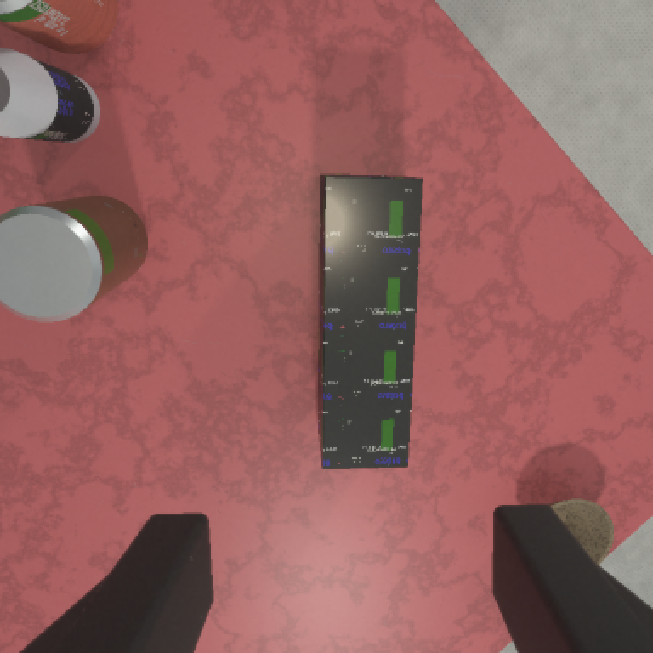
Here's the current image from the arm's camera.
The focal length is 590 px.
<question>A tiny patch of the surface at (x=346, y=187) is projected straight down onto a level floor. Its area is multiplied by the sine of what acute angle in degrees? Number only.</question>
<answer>90</answer>
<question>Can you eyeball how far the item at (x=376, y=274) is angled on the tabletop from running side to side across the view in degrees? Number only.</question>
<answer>89</answer>
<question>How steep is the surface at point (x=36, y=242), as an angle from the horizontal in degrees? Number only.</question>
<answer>0</answer>
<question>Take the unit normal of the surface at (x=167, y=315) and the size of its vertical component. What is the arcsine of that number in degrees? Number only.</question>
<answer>90</answer>
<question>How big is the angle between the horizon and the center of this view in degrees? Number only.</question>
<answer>74</answer>
